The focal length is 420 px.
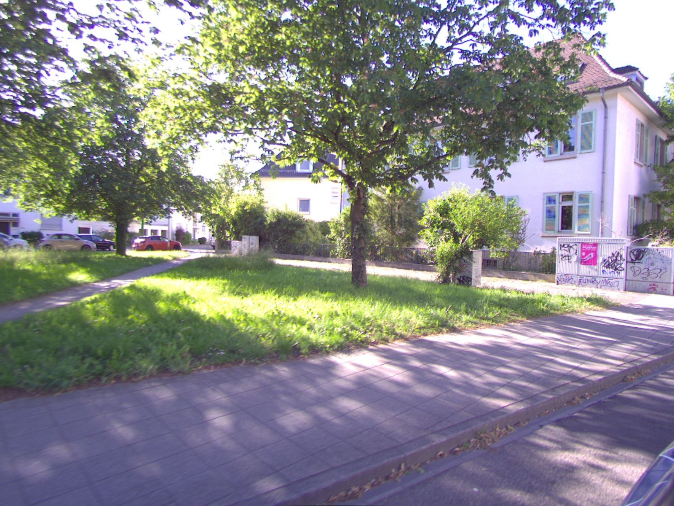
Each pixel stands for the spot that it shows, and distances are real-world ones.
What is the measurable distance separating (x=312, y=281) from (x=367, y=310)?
550 cm

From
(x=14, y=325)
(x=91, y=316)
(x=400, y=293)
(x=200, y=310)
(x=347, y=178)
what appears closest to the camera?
(x=14, y=325)

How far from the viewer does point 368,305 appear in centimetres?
715

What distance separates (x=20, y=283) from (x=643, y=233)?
79.0ft

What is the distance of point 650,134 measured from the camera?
19959 mm

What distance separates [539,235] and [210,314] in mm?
17136

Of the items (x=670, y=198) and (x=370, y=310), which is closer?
(x=370, y=310)

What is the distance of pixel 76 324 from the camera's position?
18.0ft

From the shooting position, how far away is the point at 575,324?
23.8ft

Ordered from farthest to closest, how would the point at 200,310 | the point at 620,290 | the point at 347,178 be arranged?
the point at 620,290, the point at 347,178, the point at 200,310

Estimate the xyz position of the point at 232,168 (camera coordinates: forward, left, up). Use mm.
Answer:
(37245, 9347, 7256)

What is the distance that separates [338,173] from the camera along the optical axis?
12.1 m

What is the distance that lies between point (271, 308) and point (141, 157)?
60.7 feet

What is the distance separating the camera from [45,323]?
17.5 feet

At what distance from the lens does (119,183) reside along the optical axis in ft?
70.9

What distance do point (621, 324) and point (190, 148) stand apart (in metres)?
9.89

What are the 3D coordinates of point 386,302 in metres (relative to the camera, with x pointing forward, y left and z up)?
(7.66, -0.90, -0.86)

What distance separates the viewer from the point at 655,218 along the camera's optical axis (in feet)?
62.0

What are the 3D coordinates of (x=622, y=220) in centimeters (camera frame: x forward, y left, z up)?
(1756, -1200, 132)

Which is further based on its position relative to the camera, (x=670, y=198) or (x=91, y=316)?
(x=670, y=198)

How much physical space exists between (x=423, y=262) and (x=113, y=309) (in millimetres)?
14978

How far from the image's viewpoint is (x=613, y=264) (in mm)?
13130

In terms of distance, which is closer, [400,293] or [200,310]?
[200,310]
